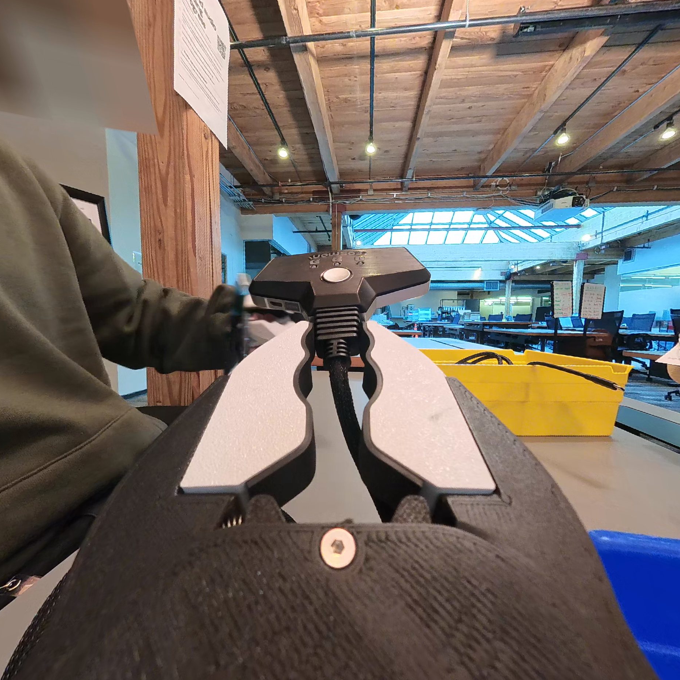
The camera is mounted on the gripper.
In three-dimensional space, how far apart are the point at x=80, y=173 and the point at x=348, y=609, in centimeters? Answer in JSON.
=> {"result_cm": 381.4}
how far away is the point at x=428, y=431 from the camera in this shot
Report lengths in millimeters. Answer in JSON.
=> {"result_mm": 76}
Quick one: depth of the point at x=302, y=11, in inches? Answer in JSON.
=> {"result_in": 90.7}
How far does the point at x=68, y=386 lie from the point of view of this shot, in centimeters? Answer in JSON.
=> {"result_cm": 26.3}
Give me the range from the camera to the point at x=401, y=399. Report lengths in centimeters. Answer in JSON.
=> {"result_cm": 8.5}
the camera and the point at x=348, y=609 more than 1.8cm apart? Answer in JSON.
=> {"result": true}
